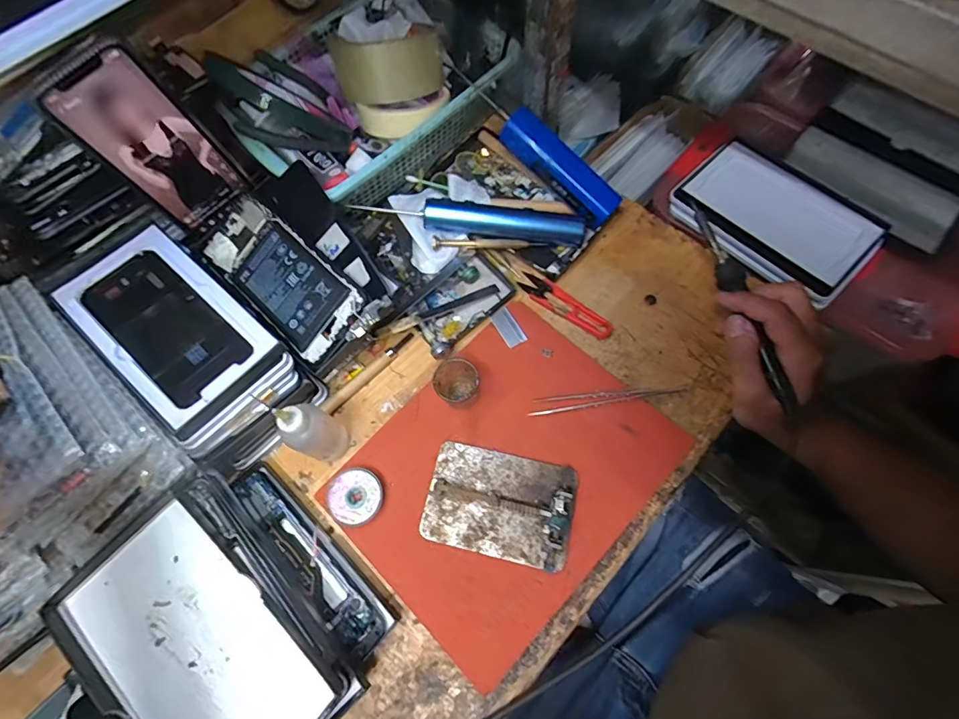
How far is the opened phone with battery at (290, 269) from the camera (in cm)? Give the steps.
Opposite edges: (217, 212), (344, 338)
Actual size across the line of sight ≈ 15.2 cm
Apparent size = √((344 - 217)² + (338 - 212)²) = 179 px
Focal length ≈ 460 px
Depth = focal length × actual size / apparent size = 460 × 15.2 / 179 = 39.1 cm
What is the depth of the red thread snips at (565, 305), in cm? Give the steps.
Opposite edges: (523, 274), (613, 329)
Actual size across the line of sight ≈ 10.2 cm
Apparent size = √((613 - 523)² + (329 - 274)²) = 105 px
Depth = focal length × actual size / apparent size = 460 × 10.2 / 105 = 44.7 cm
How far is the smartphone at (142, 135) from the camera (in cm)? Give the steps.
Opposite edges: (73, 67), (213, 212)
Actual size across the line of sight ≈ 16.2 cm
Apparent size = √((213 - 73)² + (212 - 67)²) = 202 px
Depth = focal length × actual size / apparent size = 460 × 16.2 / 202 = 36.9 cm
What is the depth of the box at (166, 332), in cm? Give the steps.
Opposite edges: (106, 255), (241, 396)
Actual size across the line of sight ≈ 15.6 cm
Apparent size = √((241 - 106)² + (396 - 255)²) = 195 px
Depth = focal length × actual size / apparent size = 460 × 15.6 / 195 = 36.8 cm
